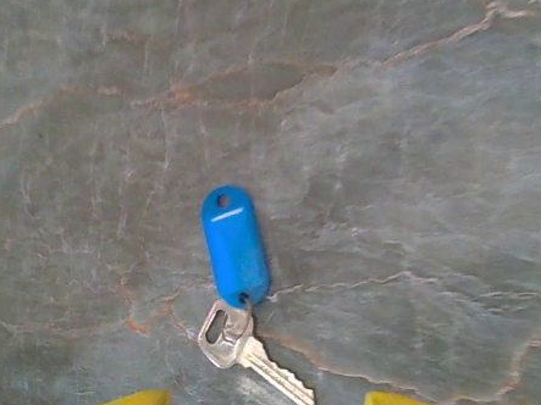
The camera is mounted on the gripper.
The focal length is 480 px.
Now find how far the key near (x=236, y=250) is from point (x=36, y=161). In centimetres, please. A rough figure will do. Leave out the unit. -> 13
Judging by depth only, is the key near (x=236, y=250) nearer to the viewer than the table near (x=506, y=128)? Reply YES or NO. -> NO
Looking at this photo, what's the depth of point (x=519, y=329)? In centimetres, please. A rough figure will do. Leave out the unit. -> 14
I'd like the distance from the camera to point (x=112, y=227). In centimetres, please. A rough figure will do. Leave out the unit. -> 21
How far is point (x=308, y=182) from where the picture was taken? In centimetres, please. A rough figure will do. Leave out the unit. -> 18
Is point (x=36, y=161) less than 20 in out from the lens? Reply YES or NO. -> YES
